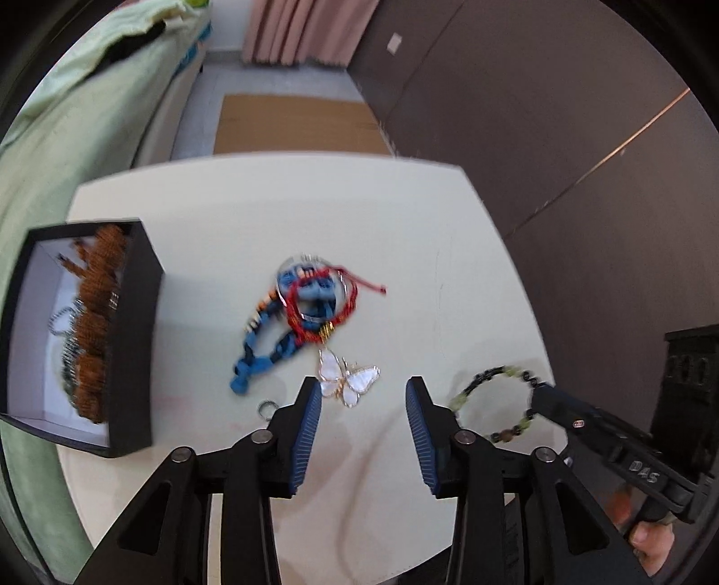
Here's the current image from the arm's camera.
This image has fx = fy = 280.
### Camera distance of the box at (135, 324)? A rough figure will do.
Looks like 108mm.

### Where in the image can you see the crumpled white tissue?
I can't answer that: there isn't a crumpled white tissue in the photo.

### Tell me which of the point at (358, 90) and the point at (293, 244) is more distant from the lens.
The point at (358, 90), by depth.

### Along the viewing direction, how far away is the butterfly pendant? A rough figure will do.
It's about 175mm away.

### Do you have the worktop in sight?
yes

